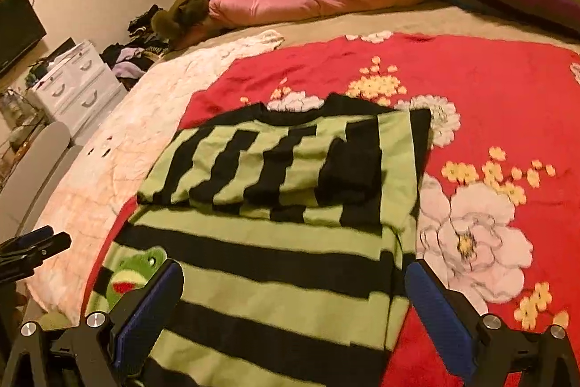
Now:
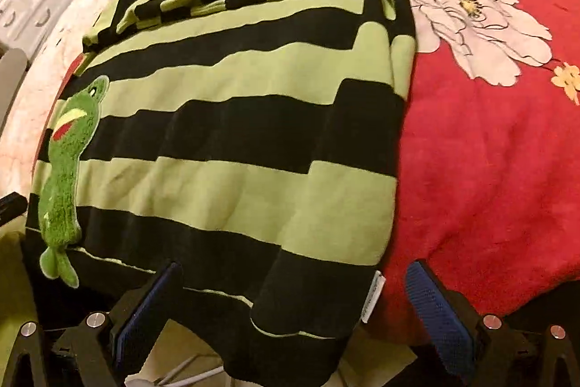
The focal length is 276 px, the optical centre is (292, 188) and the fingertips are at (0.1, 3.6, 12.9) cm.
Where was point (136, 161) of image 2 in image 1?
[197, 345]
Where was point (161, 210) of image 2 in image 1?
[218, 385]
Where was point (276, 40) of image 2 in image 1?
[312, 279]
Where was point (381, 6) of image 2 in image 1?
[393, 259]
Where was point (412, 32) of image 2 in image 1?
[410, 291]
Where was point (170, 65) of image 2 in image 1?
[224, 269]
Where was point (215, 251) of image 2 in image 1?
out of view
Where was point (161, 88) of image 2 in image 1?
[216, 289]
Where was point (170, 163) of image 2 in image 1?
[227, 358]
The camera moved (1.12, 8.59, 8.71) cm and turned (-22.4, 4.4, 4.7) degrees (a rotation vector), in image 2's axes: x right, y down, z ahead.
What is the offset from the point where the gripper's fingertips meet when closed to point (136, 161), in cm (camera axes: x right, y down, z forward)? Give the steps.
Same point in image 1: (197, 345)
Lens distortion: too large to triangulate
Depth ≈ 18.2 cm
Right of the camera ≈ -11.7 cm
Down from the camera ≈ -2.0 cm
Offset = (right, down, depth) − fingertips = (-11.7, -2.0, 18.2) − (0.1, 3.6, 12.9) = (-11.8, -5.6, 5.3) cm
Between the fingers? no
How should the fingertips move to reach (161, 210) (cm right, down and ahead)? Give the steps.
Same point in image 1: (218, 385)
Lens distortion: significant, but it mostly cancels in the depth
Corrected for the turn = (218, 385) rotated by (22.4, -4.4, -4.7) degrees = (219, 260)
Shift in x = 219 − 161 = 58 px
Pixels from centre = 219 − 292 = -73 px
Depth = (focal length × move right − pixels from centre × move ahead) / shift = (276 × 1.12 − (-73) × 8.71) / 58 = (309.12 − (-635.83)) / 58 = 944.95 / 58 = 16.3 cm
Right of the camera ≈ -8.4 cm
Down from the camera ≈ 1.4 cm
Offset = (right, down, depth) − fingertips = (-8.4, 1.4, 16.3) − (0.1, 3.6, 12.9) = (-8.5, -2.2, 3.4) cm
Between the fingers? no
